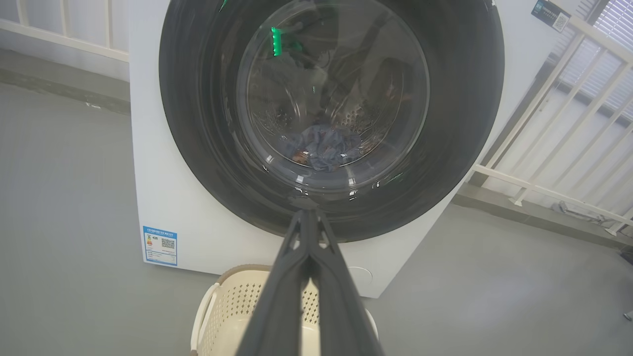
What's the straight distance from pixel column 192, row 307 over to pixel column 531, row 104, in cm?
188.2cm
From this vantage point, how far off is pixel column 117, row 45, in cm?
97.0cm
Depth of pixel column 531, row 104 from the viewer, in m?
1.347m
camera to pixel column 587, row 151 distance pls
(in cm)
148.9cm
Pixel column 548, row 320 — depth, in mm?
849mm
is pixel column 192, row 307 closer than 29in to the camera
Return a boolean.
true
